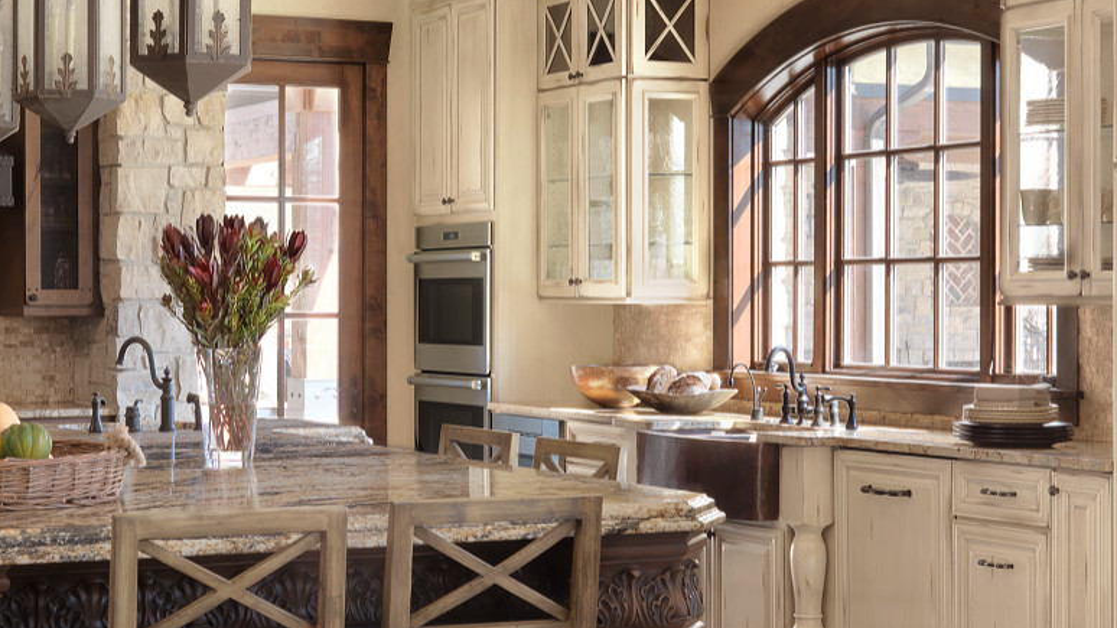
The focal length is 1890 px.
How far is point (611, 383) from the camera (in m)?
7.418
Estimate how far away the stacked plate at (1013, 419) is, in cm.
555.1
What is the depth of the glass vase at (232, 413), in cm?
437.5
